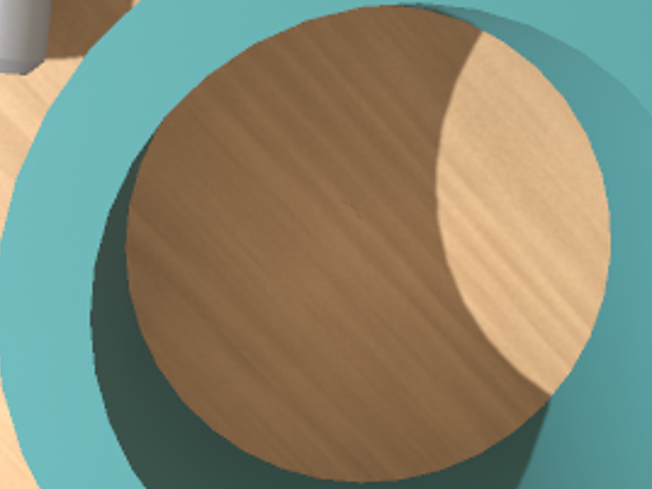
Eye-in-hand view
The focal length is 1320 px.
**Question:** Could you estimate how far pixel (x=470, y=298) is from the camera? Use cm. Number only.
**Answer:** 20.9

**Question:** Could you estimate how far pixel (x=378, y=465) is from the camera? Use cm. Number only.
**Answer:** 21.3

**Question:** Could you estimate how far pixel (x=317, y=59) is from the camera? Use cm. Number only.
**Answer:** 20.1

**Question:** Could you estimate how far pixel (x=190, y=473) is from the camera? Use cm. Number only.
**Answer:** 18.3

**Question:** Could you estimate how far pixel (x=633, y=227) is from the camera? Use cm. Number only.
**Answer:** 19.5

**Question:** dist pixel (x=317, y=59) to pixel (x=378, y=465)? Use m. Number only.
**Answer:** 0.066

